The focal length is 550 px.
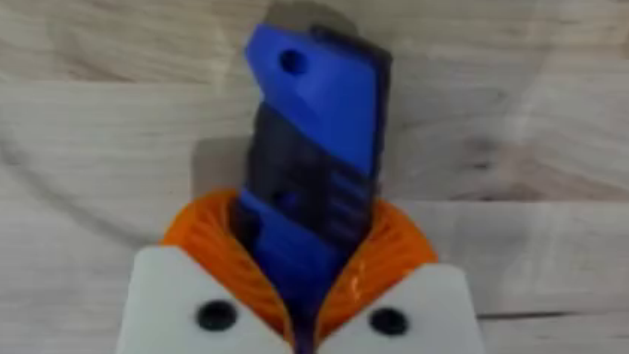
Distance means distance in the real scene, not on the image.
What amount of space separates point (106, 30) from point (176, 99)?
3.1 centimetres

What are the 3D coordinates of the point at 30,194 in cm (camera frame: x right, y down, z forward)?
(-10.4, 0.7, 19.5)

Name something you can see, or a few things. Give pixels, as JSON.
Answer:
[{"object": "blue screwdriver", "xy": [310, 141]}]

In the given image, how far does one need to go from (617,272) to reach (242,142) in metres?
0.171

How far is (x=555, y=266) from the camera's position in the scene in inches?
9.26

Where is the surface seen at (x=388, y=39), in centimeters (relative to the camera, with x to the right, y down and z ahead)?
(2.5, -4.6, 18.5)

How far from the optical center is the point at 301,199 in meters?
0.168

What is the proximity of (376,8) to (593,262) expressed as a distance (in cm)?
14.6

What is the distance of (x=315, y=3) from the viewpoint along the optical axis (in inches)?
6.96

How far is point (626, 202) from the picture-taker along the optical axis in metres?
0.225

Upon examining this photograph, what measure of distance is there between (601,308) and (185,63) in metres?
0.208

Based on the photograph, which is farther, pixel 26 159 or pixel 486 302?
pixel 486 302

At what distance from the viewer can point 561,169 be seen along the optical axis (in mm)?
215

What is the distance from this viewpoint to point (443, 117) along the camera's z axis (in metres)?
0.200

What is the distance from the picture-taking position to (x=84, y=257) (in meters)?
0.208

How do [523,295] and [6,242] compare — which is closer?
[6,242]

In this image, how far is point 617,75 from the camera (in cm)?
20.0
